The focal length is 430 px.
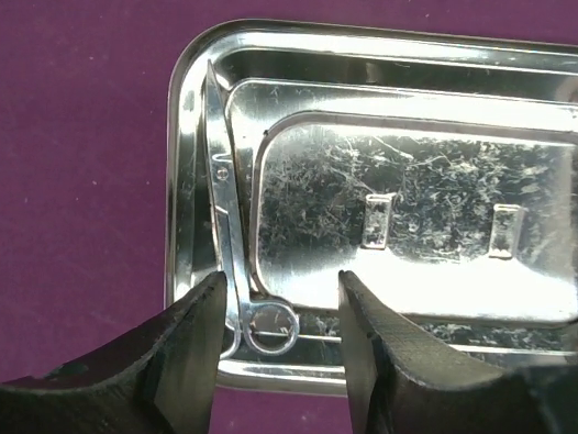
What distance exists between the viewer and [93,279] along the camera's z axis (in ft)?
0.681

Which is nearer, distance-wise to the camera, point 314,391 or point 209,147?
point 209,147

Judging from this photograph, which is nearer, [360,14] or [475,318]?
[360,14]

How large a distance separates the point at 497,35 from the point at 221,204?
5.57 inches

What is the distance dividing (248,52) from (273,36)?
1.2cm

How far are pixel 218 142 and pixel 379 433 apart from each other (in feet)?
0.473

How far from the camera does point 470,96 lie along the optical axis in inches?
7.17

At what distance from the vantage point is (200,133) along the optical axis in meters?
0.188

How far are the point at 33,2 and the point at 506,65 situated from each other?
0.204m

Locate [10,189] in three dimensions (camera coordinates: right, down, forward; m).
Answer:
(-0.128, -0.013, 0.200)

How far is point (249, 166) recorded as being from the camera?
193mm

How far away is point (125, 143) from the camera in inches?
7.63

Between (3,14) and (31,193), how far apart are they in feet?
0.255

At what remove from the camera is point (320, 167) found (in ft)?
0.628

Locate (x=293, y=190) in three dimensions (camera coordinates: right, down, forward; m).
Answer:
(0.002, -0.012, 0.194)

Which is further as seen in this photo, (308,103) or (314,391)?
(314,391)

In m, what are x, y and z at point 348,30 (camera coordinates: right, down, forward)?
(0.026, -0.080, 0.179)

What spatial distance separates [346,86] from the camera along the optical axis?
0.603 ft

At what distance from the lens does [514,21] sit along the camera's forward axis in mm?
176

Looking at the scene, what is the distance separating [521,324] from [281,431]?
13.0 centimetres

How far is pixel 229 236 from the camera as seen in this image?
0.198 m
